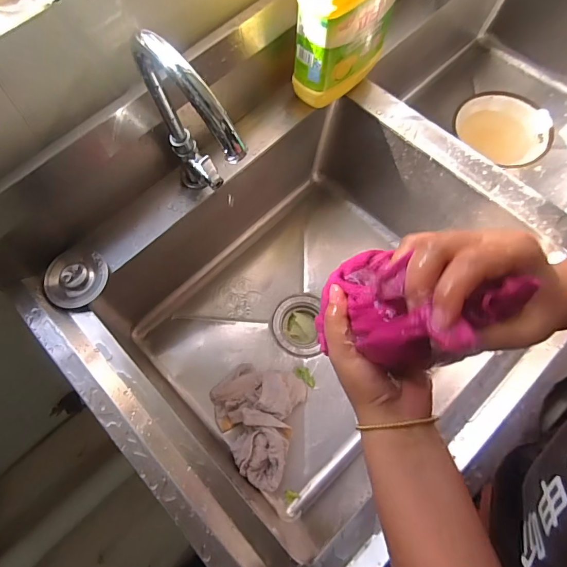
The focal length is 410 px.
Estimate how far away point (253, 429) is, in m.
0.628
